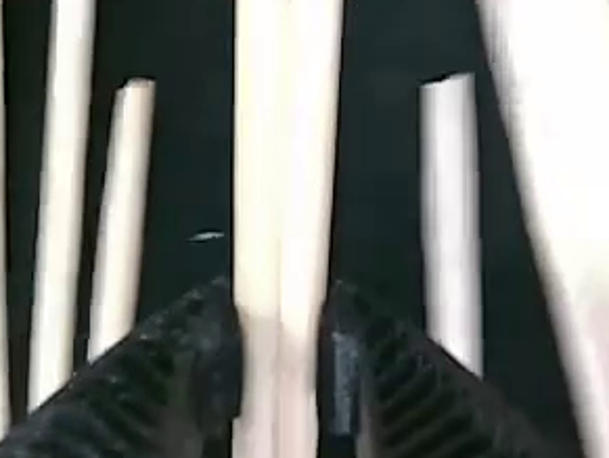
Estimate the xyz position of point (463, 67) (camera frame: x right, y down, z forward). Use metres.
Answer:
(0.026, -0.026, 0.152)

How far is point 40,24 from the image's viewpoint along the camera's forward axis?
156 mm

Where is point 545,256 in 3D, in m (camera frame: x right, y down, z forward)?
(0.040, 0.005, 0.159)

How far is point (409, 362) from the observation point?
118 millimetres

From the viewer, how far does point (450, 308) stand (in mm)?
163

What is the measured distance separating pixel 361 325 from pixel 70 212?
63 mm

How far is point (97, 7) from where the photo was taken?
155 mm

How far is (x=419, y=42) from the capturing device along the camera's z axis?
0.497 ft

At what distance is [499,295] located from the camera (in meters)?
0.162

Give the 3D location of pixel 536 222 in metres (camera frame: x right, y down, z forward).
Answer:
(0.039, -0.001, 0.158)

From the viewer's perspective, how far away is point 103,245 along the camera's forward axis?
0.544ft

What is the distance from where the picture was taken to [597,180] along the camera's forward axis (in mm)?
155

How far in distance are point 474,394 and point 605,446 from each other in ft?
0.216

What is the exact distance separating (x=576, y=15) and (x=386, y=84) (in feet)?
0.105

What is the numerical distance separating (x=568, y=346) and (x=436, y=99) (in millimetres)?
48

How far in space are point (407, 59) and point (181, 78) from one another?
0.122 ft

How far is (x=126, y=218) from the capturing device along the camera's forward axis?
16.3cm
